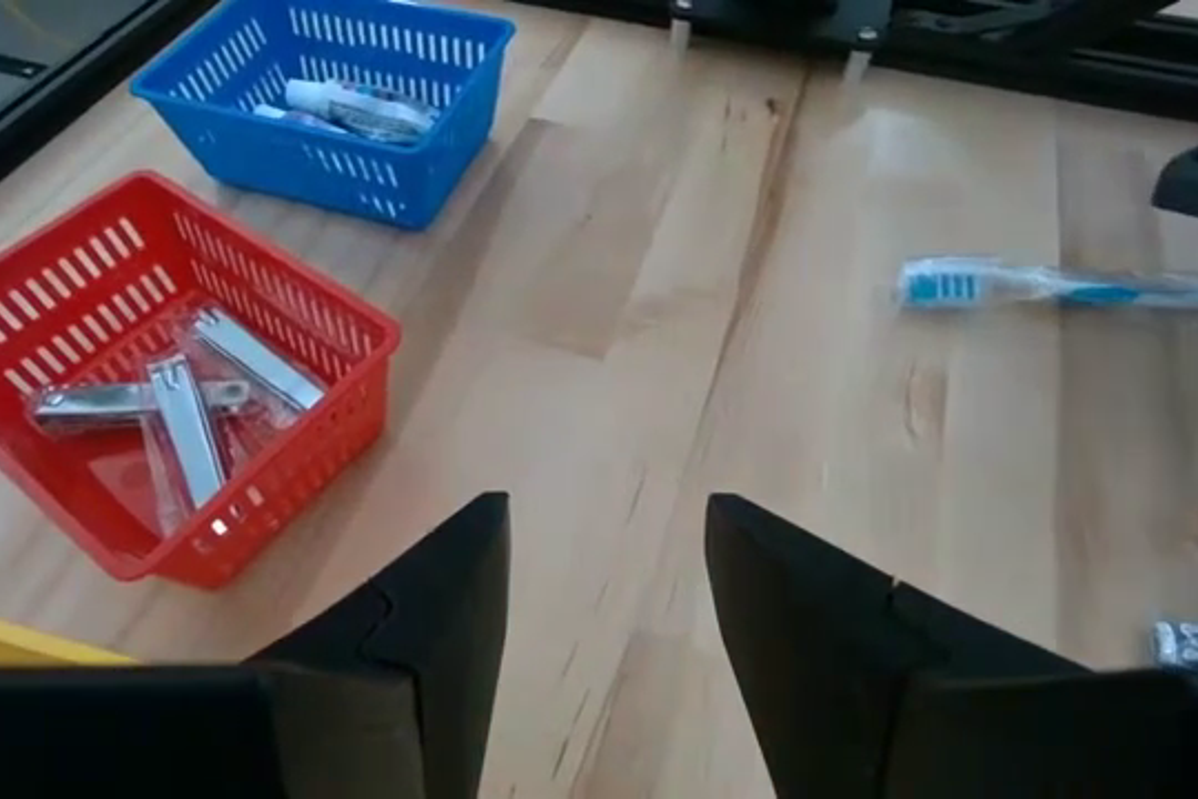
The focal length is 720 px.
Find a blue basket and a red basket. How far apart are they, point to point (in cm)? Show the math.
Blue basket: pixel (424, 52), depth: about 38.2 cm
Red basket: pixel (56, 318), depth: about 28.6 cm
Offset across the image: about 20.3 cm
Depth offset = 38.2 - 28.6 = 9.6 cm
Total distance = sqrt(offset across the image^2 + depth offset^2) = sqrt(20.3^2 + 9.6^2) = 22.5 cm
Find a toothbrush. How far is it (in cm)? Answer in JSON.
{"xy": [948, 280], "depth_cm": 31.3}
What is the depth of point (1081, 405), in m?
0.29
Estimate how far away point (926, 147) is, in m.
0.39
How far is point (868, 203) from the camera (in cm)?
36.2
